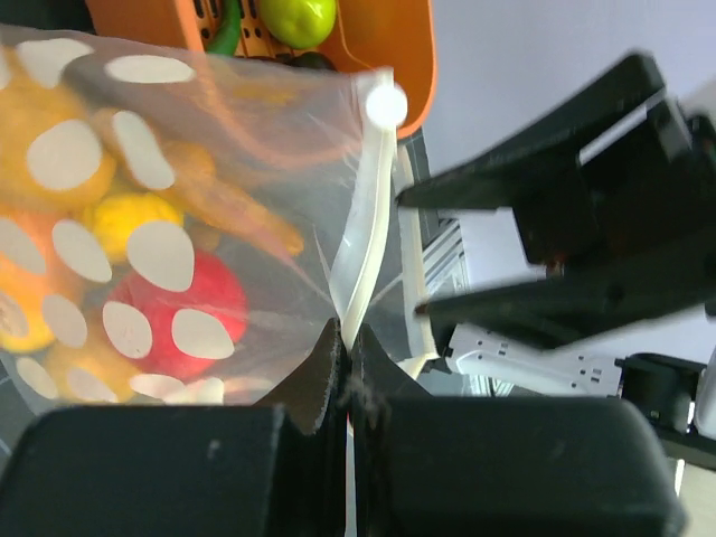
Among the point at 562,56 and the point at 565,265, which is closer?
the point at 565,265

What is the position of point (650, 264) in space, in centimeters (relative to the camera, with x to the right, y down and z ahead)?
(10.9, -0.2, 16.2)

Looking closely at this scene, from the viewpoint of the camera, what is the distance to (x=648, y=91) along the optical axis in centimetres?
17.4

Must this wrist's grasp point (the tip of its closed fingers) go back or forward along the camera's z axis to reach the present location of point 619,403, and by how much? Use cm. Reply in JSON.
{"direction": "back", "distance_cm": 11.5}

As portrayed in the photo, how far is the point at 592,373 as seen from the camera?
19.10 inches

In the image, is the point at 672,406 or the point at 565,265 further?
the point at 672,406

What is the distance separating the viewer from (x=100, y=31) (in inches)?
12.74

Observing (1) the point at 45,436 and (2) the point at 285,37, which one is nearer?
(1) the point at 45,436

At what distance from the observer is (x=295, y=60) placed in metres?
0.439

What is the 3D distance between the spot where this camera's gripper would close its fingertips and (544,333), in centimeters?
11.1

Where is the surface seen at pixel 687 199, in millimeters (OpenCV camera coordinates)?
(128, -28, 169)

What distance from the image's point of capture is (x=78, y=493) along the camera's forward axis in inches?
1.18

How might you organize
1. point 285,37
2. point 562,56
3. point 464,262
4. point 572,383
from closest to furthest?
point 285,37 < point 572,383 < point 562,56 < point 464,262

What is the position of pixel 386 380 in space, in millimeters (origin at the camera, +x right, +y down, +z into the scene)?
(6, 23, 90)

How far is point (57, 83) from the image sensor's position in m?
0.185

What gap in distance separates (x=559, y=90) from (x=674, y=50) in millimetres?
138

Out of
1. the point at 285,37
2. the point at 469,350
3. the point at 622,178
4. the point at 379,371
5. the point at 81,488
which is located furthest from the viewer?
the point at 469,350

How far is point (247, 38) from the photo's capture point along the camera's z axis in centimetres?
43.2

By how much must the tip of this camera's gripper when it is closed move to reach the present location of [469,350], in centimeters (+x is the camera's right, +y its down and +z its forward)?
(14.1, 8.1, 39.8)

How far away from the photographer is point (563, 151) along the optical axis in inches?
8.01

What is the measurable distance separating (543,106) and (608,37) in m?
0.118

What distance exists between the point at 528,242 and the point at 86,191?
0.715ft

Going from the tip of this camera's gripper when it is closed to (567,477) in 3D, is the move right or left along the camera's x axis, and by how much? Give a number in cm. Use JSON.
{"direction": "right", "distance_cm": 1.8}

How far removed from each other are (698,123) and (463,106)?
0.602 metres

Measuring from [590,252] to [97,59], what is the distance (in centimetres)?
23.2

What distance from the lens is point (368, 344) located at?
116 millimetres

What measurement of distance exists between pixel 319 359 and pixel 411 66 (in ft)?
1.351
